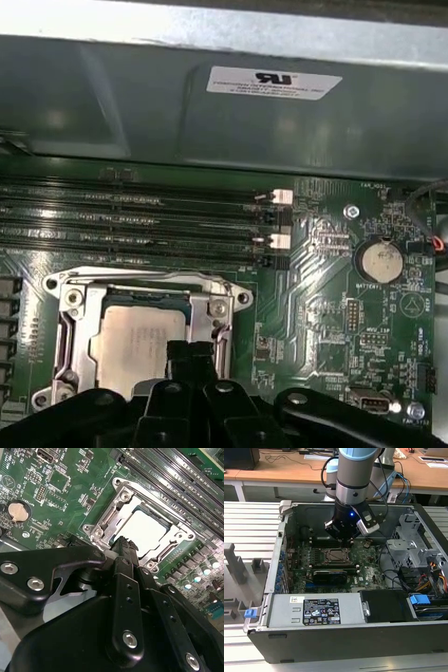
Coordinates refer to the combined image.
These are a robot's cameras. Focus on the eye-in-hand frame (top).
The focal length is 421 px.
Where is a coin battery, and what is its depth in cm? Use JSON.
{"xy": [378, 261], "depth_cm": 20.2}
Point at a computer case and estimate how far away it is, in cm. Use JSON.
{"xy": [145, 89], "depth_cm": 11.2}
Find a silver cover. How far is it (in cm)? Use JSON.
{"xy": [64, 333], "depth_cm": 19.8}
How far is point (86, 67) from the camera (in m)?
0.103
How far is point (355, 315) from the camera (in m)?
0.205
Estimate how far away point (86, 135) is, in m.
0.179
